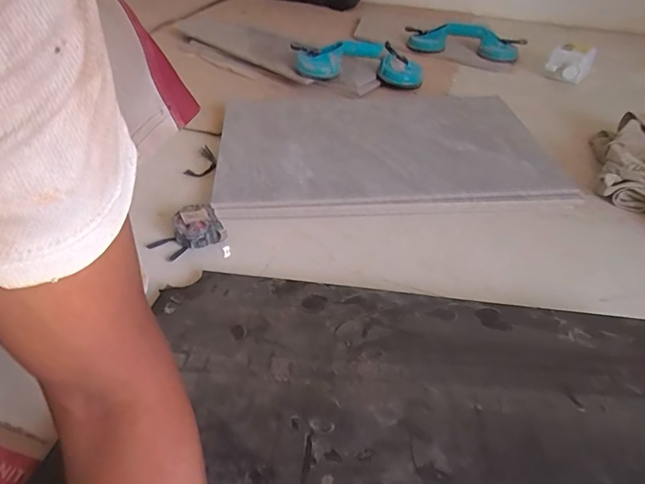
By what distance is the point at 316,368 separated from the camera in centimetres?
47.5

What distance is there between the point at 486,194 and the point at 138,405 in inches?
25.00

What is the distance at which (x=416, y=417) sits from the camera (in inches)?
16.58

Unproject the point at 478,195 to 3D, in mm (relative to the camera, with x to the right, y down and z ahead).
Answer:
(254, -76, 733)

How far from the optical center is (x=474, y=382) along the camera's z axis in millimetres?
451

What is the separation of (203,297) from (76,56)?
425mm

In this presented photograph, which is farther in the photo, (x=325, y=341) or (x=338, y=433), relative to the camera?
(x=325, y=341)

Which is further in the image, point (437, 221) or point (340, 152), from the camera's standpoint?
point (340, 152)

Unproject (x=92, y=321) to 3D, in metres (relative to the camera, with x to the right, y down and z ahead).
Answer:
(-0.116, 0.040, 0.227)

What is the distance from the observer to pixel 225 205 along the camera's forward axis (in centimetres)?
70.2

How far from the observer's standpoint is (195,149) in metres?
0.89

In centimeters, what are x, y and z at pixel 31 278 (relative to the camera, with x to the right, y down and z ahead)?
(-12.8, 1.6, 19.8)

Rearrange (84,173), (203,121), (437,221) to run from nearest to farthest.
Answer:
(84,173)
(437,221)
(203,121)

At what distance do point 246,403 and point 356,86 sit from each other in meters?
0.84

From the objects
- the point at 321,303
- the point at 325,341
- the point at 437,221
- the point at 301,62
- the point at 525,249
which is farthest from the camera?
the point at 301,62

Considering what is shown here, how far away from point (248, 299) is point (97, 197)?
1.200 ft

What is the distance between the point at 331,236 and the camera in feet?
2.25

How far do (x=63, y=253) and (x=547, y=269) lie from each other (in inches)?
23.89

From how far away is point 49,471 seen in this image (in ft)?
1.33

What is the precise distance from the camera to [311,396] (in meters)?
0.45

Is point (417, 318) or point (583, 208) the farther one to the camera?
point (583, 208)

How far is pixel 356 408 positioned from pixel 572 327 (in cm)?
26.4

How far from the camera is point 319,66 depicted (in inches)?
43.04
